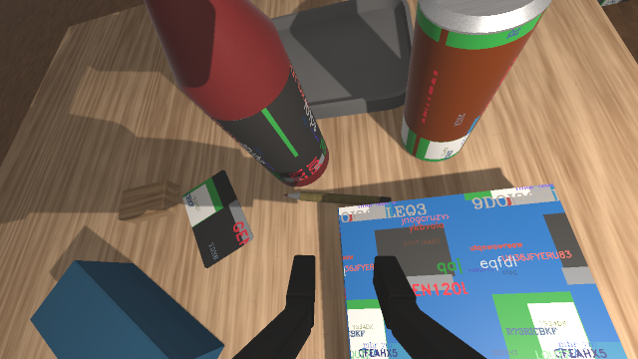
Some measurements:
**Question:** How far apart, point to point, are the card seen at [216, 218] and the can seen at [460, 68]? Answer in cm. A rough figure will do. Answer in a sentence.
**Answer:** The can seen at [460, 68] lies at a distance from the card seen at [216, 218] of about 23 centimetres.

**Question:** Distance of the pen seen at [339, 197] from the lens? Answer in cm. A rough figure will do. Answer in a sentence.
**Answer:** The picture puts the pen seen at [339, 197] at a depth of 22 centimetres.

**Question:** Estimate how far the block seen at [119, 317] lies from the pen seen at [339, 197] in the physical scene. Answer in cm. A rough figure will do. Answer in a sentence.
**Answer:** A straight line from the pen seen at [339, 197] to the block seen at [119, 317] would be 18 centimetres long.

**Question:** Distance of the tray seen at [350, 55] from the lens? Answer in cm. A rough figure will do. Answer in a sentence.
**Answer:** Relative to the camera, the tray seen at [350, 55] sits at a depth of 28 centimetres.

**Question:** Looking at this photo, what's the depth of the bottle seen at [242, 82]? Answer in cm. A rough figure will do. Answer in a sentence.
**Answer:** The camera depth at the bottle seen at [242, 82] is 12 centimetres.

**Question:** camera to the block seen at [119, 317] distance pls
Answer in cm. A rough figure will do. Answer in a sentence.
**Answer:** The camera sees the block seen at [119, 317] at a depth of 18 centimetres.

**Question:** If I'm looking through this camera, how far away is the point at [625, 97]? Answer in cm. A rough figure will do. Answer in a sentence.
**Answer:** Looking through the camera, the point at [625, 97] is about 20 centimetres away.

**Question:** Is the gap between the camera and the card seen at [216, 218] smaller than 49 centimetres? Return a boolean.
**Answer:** true

